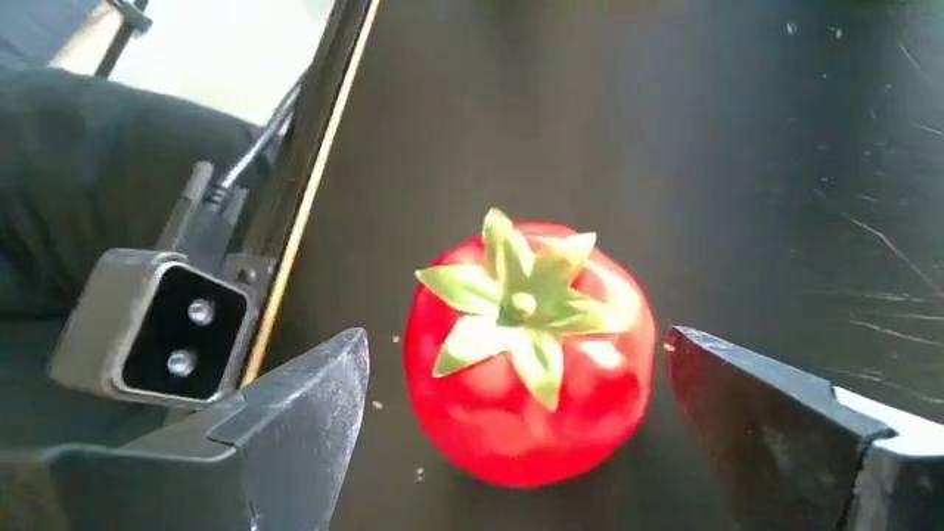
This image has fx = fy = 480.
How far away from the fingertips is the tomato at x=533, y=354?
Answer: 0.004 metres
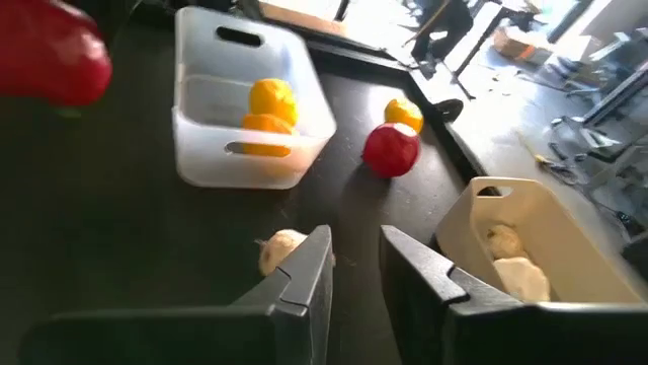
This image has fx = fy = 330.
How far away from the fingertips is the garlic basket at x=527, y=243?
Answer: 0.390 metres
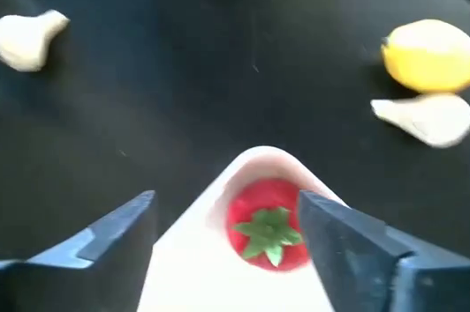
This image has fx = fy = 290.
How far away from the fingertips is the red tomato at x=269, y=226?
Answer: 0.090 metres
